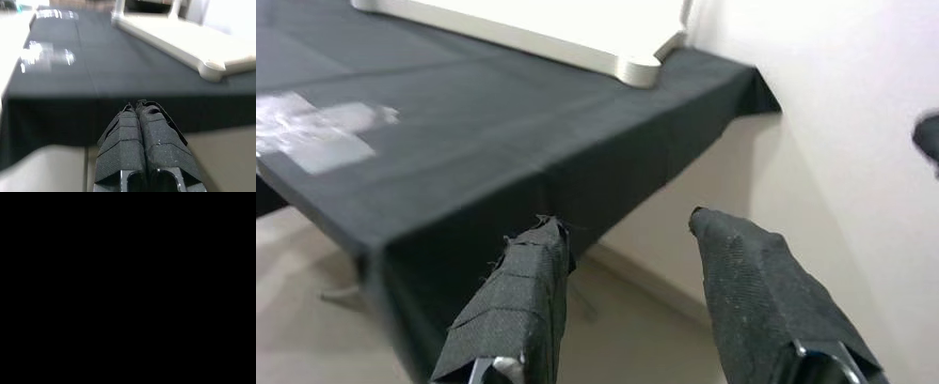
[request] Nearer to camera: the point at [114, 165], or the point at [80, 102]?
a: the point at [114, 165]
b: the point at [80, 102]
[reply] a
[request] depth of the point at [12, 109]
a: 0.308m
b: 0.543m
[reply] a
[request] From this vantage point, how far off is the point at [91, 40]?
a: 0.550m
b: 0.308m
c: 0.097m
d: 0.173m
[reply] a
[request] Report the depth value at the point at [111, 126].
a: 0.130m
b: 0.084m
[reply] b
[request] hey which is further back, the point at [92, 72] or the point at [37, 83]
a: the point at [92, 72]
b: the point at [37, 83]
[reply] a
